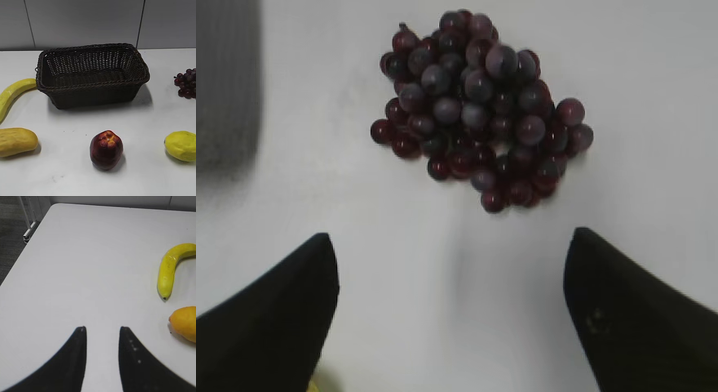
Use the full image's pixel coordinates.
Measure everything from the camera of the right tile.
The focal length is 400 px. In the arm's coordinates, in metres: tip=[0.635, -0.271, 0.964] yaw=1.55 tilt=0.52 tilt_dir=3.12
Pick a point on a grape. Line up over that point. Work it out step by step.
Grape: pixel (477, 106)
Where the gripper would land: (450, 239)
Offset right in the image ~ 0.016 m
Offset up in the image ~ 0.081 m
Image right, in the arm's axes = (cos(yaw), sin(yaw)) = (cos(1.55), sin(1.55)) = (0.021, 1.000)
Image up, in the arm's axes = (-sin(yaw), cos(yaw)) = (-1.000, 0.021)
Move = offset right * image right + offset up * image up = 0.016 * (0.021, 1.000) + 0.081 * (-1.000, 0.021) = (-0.081, 0.018) m
Target = tip + move = (0.635, -0.271) + (-0.081, 0.018) = (0.554, -0.253) m
Distance to move = sqrt((-0.081)**2 + 0.018**2) = 0.083 m
Lined up before moving (within 0.02 m)? 0.083 >= 0.02, so no
